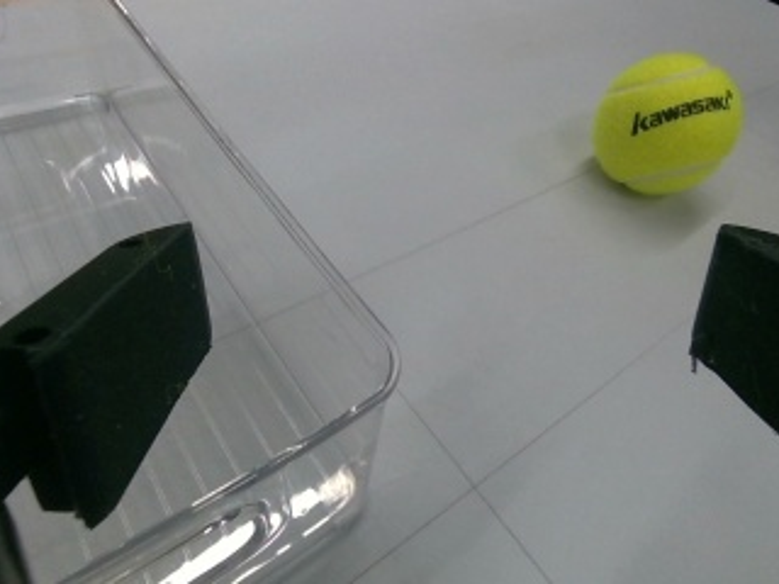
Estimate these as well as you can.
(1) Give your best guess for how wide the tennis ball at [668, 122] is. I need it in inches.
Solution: ~2.4 in
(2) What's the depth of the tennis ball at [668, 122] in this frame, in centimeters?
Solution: ~23.3 cm
